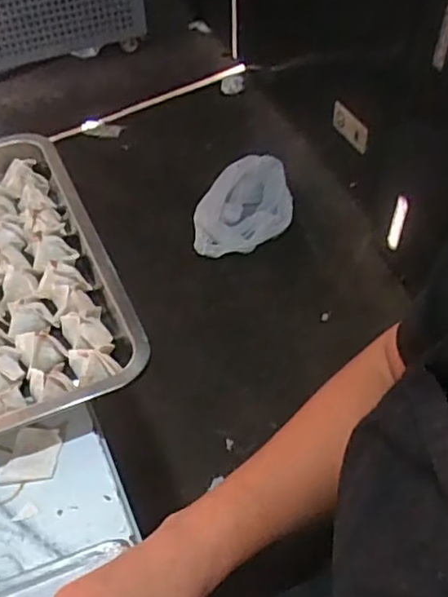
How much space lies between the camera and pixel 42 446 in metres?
0.49

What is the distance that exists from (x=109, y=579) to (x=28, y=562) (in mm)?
121

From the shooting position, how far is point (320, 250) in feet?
5.56

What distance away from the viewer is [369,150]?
1628 mm

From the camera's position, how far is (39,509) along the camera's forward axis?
1.500 feet

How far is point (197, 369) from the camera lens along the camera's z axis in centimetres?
158.5

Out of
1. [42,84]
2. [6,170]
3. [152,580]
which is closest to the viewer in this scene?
[152,580]

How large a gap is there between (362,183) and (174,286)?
54.7 centimetres

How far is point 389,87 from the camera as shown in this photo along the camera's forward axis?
62.04 inches

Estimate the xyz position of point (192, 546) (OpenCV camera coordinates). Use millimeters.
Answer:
(-18, 149, 356)

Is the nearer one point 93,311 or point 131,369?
point 131,369

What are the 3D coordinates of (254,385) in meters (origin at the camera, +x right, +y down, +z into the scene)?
(0.078, 0.228, 1.604)

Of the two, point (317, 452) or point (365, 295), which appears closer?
point (317, 452)

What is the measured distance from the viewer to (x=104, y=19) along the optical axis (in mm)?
2227

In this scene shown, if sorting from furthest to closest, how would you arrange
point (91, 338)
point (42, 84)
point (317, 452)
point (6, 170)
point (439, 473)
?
point (42, 84) → point (6, 170) → point (91, 338) → point (317, 452) → point (439, 473)

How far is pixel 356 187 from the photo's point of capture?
5.456 feet

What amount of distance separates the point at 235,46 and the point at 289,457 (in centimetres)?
209.0

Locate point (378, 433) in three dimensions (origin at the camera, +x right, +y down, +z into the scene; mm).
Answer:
(76, 67, 306)

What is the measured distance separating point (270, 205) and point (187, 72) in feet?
4.00

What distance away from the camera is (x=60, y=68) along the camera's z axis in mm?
2199

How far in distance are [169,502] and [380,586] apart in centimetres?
113.4

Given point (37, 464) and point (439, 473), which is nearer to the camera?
point (439, 473)

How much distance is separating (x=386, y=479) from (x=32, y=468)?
0.977ft
